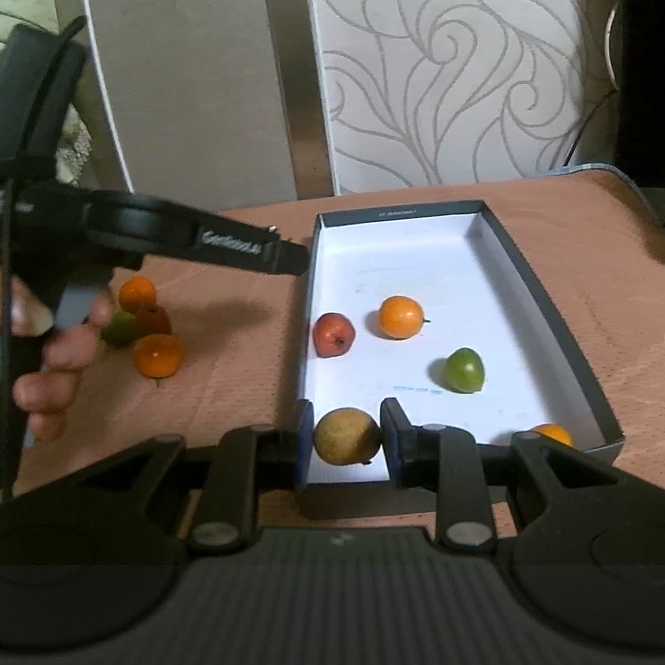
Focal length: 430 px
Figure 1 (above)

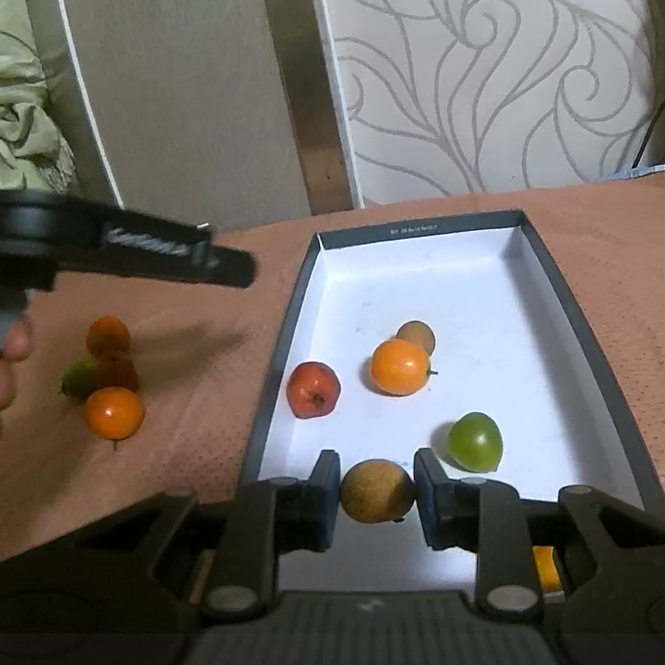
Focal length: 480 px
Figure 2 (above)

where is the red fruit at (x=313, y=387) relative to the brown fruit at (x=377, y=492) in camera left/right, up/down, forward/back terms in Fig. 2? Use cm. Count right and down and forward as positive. -3.4, -1.7, +13.6
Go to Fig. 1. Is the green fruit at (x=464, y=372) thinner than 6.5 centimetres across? yes
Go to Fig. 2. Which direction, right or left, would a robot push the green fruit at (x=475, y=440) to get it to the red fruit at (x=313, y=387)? left
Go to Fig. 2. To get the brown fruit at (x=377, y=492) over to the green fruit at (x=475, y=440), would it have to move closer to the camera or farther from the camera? farther
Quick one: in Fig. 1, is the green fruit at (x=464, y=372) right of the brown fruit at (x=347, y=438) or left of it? right
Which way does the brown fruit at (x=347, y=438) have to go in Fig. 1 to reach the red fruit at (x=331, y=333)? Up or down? up
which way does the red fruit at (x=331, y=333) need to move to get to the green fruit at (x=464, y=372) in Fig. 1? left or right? right
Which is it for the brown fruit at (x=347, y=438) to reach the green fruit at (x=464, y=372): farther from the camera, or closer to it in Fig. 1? farther
